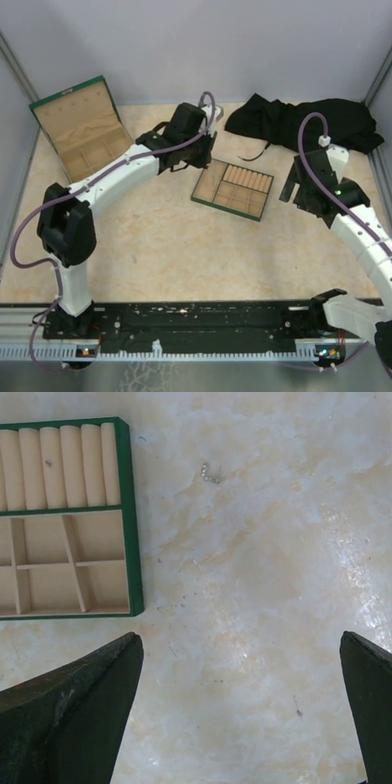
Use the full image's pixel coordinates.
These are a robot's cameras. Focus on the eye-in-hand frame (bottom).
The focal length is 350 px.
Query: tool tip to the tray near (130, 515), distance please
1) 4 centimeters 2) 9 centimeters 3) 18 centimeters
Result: 3)
